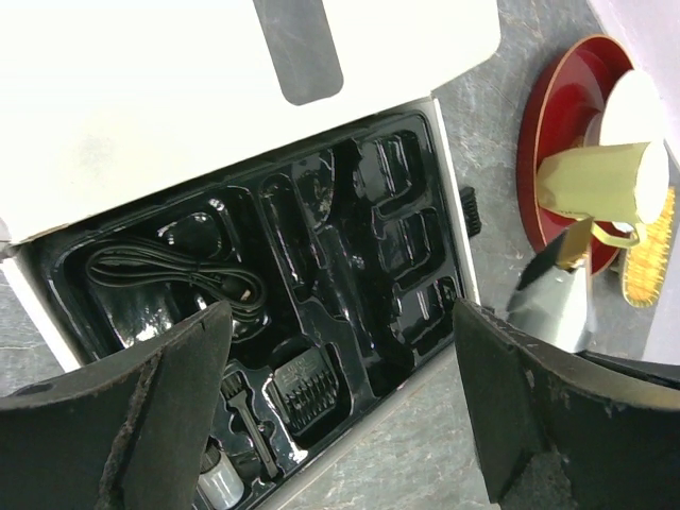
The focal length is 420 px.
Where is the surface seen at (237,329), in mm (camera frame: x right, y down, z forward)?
(-69, 47, 266)

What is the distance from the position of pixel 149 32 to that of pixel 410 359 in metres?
0.28

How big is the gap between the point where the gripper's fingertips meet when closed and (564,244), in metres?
0.11

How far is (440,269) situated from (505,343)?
0.24 m

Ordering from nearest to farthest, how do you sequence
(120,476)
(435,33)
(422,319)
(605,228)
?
(120,476), (435,33), (422,319), (605,228)

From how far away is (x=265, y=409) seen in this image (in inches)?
10.22

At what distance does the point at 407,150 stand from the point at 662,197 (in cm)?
30.8

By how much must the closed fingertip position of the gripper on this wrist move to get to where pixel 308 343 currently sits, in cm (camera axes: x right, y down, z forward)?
(-2.3, 3.9, 12.8)

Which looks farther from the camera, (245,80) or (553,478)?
(245,80)

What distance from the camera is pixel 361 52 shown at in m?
0.26

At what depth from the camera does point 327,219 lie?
0.28 meters

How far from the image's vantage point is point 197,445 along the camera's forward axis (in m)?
0.11

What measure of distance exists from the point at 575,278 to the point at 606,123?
16.62 inches

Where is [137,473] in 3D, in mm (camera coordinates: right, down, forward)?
(-41, 43, 81)

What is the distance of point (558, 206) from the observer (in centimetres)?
46.3

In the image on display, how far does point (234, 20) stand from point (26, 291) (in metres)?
0.16

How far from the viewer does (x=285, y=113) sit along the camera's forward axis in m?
0.23

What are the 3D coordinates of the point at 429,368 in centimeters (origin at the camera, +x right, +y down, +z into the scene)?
(6.9, 9.2, 34.3)

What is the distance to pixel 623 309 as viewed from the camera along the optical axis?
705 mm

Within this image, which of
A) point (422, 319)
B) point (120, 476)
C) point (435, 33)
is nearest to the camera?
point (120, 476)

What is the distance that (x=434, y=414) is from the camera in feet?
1.44

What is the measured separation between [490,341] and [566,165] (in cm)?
41.3

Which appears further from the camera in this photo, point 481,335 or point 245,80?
point 245,80

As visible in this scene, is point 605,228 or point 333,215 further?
point 605,228

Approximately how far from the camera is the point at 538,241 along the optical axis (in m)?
0.49

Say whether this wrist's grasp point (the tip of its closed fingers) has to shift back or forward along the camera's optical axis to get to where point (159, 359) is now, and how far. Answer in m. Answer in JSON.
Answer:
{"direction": "back", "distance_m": 0.058}

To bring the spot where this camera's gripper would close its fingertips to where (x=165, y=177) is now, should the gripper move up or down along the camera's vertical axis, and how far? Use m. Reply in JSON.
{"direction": "up", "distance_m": 0.056}
